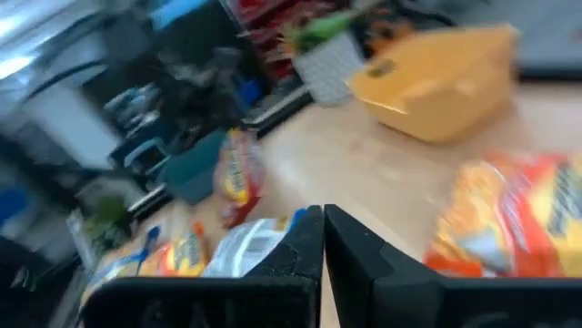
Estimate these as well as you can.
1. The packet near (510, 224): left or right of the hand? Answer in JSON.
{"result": "right"}
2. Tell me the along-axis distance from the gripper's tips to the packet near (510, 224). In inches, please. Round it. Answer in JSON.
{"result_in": 3}
